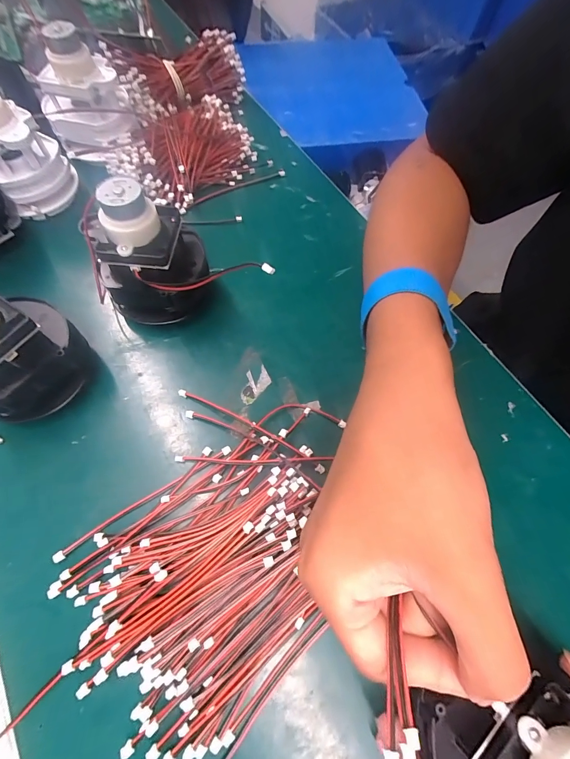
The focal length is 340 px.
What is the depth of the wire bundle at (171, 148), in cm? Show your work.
Edges: (111, 175), (228, 108)
Real span ≈ 12.0 cm
Apparent span = √((228 − 111)² + (175 − 108)²) = 135 px
Distance from the camera = focal length × real span / apparent span = 340 × 12.0 / 135 = 30.2 cm
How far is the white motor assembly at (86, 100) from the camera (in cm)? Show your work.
Edges: (42, 26), (110, 146)
Real span ≈ 10.9 cm
Apparent span = √((110 − 42)² + (146 − 26)²) = 138 px
Distance from the camera = focal length × real span / apparent span = 340 × 10.9 / 138 = 26.9 cm
